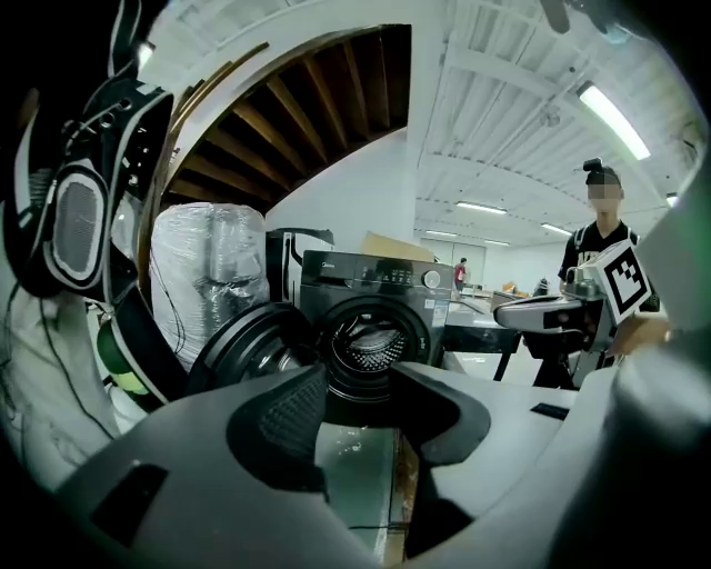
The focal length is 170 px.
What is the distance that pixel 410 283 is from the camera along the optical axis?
591 mm

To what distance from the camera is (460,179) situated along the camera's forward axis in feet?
8.285

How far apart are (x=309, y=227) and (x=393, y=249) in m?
1.075

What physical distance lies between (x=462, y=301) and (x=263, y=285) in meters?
1.583

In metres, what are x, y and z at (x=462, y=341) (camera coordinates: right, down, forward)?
(0.533, 0.296, 0.747)

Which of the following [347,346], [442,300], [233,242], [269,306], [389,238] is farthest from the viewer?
[389,238]

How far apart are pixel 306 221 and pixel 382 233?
2.874 feet

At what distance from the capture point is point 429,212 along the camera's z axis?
4.304 meters

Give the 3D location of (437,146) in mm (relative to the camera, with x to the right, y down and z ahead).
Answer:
(1124, -1953, 1849)

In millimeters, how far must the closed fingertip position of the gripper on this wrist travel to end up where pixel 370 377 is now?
709

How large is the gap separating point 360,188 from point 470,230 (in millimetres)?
4563

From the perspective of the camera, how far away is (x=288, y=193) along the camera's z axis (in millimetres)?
1782

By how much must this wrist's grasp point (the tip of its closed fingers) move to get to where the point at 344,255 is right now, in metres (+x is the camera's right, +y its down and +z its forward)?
(-0.054, -0.156, 0.481)

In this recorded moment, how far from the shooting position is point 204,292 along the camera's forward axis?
2.065 feet

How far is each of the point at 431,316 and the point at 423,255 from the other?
2.451 feet

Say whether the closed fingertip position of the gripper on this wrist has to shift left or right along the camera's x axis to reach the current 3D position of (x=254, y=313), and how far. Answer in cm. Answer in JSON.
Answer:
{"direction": "left", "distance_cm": 22.5}

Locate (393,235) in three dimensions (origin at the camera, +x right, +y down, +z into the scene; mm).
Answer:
(381, -515, 1711)

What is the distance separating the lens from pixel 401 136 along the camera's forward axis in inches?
61.60

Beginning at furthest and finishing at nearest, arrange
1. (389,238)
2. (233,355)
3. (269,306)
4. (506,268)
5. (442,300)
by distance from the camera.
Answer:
(506,268) > (389,238) > (442,300) > (269,306) > (233,355)

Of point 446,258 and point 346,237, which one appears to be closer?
point 346,237

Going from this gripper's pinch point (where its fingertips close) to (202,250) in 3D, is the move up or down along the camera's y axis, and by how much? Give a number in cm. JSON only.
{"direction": "up", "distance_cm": 20.7}

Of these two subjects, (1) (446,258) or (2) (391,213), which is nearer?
(2) (391,213)

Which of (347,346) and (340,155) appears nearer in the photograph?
(347,346)

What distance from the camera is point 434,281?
579mm

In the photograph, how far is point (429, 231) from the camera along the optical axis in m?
4.971

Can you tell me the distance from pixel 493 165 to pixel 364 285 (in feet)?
10.156

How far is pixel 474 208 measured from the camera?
119.90 inches
